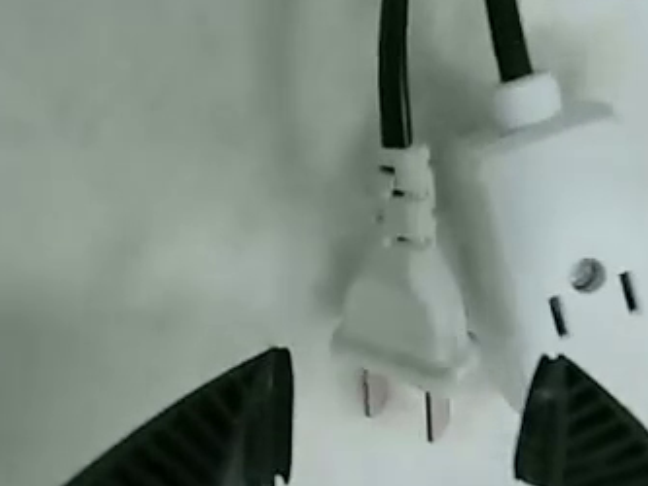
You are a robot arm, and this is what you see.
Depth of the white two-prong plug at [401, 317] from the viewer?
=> Approximately 6.1 in.
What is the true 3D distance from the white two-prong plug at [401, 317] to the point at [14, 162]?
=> Approximately 2.9 in.
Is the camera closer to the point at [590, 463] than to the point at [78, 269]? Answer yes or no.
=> Yes.
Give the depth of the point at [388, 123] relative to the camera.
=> Approximately 5.8 in.
